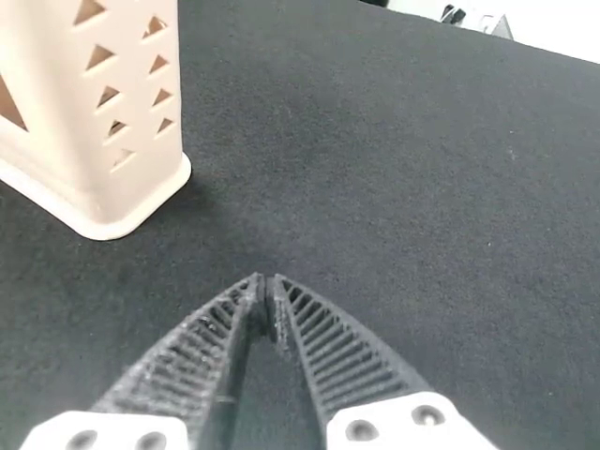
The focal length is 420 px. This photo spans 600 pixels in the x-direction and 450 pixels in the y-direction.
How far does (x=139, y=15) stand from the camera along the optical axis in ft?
0.48

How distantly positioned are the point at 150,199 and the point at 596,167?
28.6 cm

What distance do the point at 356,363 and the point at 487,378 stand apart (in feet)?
0.41

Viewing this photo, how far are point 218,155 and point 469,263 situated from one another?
0.496 feet

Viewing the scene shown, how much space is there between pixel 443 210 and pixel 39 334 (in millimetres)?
210

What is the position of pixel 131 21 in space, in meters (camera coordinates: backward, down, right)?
(-0.143, -0.067, -0.055)

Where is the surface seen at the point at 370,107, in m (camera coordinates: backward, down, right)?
(-0.292, -0.077, 0.052)

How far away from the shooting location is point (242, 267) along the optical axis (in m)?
0.21

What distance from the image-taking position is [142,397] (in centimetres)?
8.7

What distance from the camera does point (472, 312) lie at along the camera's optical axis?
210 millimetres

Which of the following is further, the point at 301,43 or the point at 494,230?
the point at 301,43

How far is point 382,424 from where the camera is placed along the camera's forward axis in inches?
3.07

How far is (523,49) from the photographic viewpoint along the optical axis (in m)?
0.36

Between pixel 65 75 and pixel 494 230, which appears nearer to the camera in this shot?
pixel 65 75

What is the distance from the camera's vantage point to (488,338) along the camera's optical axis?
0.20m

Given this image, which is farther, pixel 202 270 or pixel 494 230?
pixel 494 230

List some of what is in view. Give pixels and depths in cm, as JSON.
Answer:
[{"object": "matte black table", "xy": [422, 141], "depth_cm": 27.9}]

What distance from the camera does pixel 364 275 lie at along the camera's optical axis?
0.701ft
